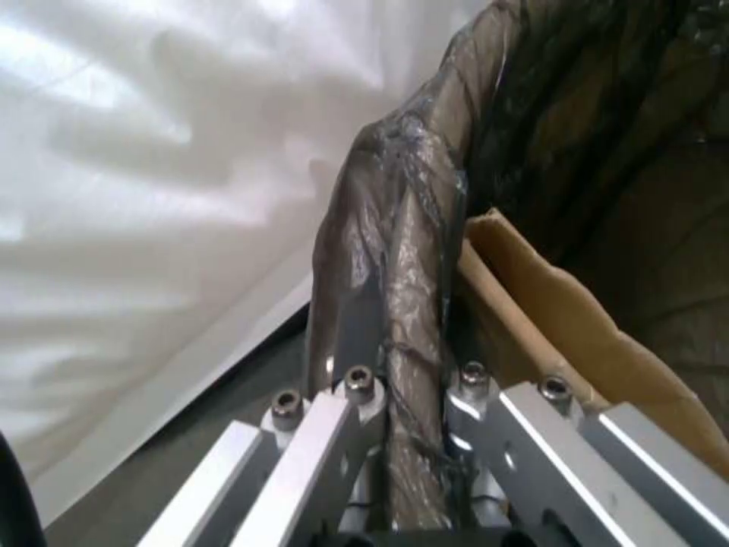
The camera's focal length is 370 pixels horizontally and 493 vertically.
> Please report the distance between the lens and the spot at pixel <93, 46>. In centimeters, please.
20.0 cm
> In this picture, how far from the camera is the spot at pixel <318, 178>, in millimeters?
292 mm
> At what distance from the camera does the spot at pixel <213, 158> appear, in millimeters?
246 mm
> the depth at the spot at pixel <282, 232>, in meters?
0.299 m
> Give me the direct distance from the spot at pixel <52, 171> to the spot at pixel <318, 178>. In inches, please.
6.5 in
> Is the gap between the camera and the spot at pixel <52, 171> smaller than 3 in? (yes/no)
no
